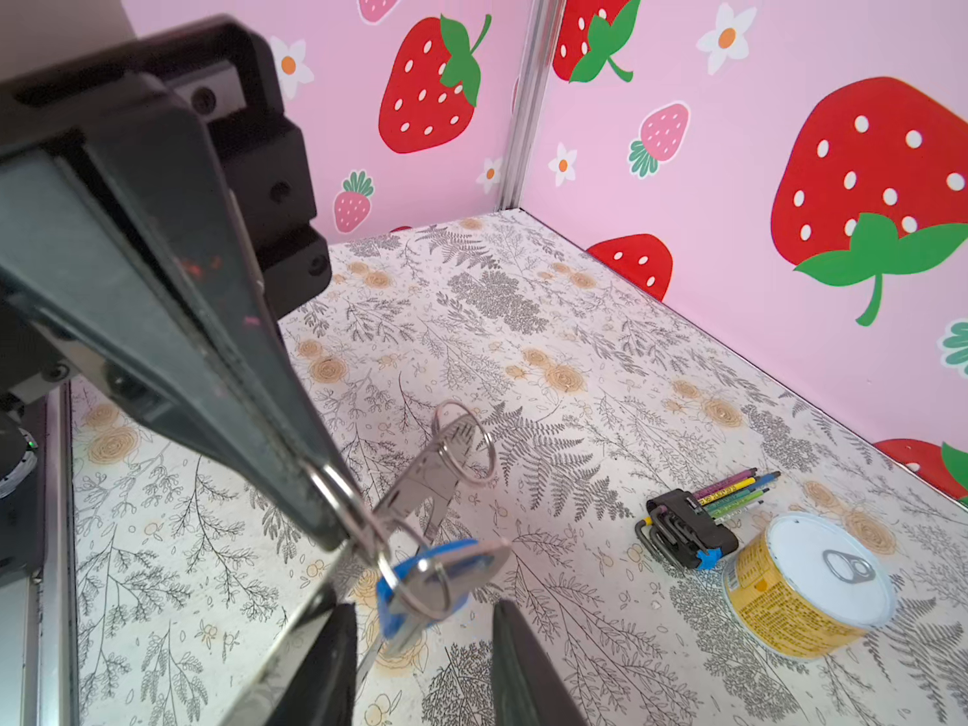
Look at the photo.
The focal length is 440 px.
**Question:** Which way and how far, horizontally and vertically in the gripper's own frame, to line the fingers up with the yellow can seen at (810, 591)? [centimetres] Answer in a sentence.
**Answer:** It's 25.2 cm to the right and 15.4 cm down in the gripper's frame.

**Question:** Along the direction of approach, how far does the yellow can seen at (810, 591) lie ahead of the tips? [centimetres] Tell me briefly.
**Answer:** Approximately 13.0 cm.

